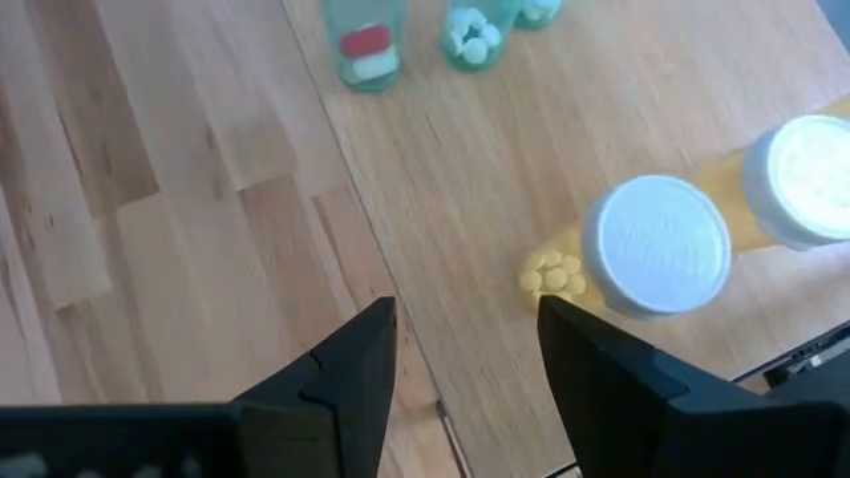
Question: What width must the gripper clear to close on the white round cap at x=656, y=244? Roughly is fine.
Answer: About 3 centimetres.

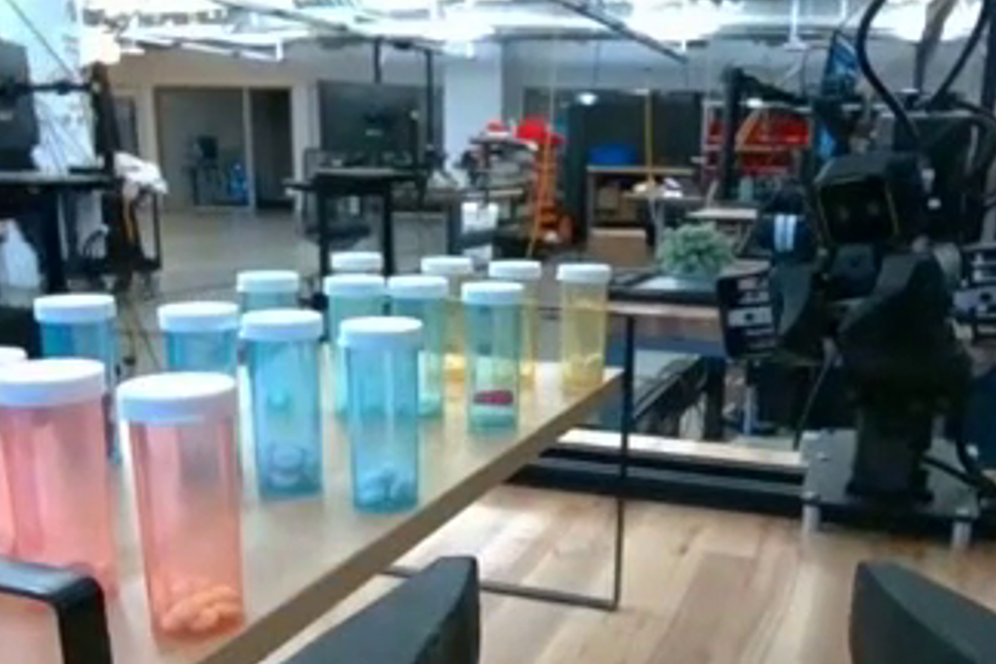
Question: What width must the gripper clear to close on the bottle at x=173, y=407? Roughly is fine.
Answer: About 2 centimetres.

